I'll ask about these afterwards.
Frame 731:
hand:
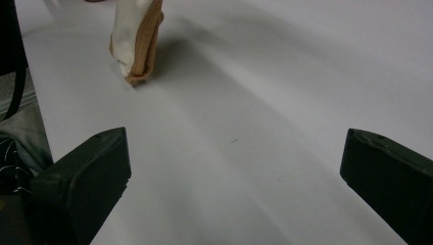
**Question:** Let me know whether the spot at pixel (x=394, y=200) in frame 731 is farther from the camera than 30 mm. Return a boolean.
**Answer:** True

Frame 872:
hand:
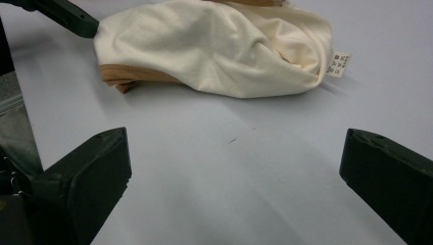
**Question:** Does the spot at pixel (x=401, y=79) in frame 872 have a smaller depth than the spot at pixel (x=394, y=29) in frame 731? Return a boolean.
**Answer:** True

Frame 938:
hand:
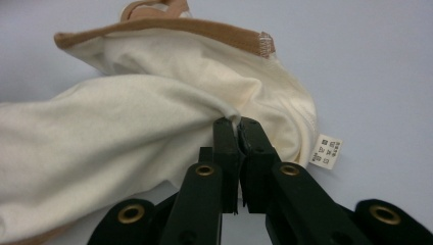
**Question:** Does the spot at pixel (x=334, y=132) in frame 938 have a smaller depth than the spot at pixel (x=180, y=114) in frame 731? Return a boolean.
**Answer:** True

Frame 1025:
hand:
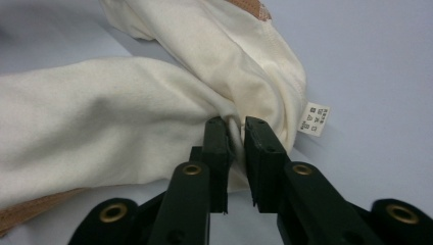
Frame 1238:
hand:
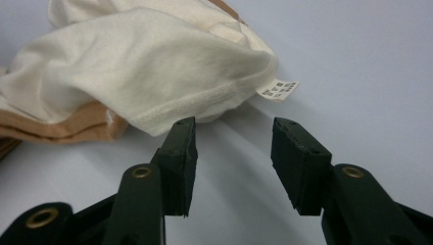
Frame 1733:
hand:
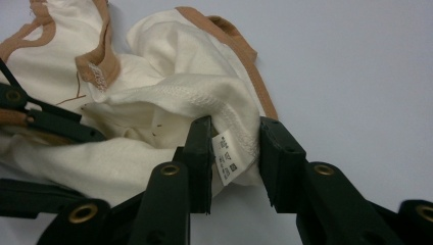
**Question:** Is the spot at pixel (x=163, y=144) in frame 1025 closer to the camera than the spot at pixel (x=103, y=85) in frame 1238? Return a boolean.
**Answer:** False

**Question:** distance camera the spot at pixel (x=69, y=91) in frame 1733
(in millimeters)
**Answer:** 168 mm.

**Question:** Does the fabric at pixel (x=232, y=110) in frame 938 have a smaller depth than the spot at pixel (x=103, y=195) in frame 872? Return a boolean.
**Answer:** False

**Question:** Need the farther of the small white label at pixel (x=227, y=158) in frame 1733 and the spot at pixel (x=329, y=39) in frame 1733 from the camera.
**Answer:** The spot at pixel (x=329, y=39) in frame 1733.

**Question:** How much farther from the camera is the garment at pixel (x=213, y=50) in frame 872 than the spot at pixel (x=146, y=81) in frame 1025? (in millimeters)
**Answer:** 76 mm.

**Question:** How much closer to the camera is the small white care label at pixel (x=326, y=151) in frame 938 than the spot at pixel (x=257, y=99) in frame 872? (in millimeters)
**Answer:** 57 mm.

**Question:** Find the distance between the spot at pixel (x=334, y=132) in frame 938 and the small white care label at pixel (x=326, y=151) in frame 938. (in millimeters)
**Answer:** 36 mm.

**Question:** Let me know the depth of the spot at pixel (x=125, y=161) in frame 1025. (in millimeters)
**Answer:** 102 mm.

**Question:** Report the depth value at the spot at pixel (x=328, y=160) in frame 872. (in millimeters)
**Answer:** 149 mm.

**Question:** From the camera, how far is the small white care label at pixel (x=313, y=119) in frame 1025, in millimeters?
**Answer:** 109 mm.

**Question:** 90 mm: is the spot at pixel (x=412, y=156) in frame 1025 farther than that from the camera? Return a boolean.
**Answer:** True

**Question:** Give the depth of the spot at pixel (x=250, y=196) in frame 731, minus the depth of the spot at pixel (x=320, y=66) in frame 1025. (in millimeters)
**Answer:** -37 mm.

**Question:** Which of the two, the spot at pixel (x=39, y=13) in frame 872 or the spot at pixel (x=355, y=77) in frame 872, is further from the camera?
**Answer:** The spot at pixel (x=39, y=13) in frame 872.

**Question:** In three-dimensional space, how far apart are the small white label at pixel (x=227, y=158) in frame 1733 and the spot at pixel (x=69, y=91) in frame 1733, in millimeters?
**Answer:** 142 mm.

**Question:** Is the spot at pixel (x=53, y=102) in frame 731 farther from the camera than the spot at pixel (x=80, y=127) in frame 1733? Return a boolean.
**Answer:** True

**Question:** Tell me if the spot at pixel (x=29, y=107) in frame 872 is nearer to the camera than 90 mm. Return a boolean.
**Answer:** False

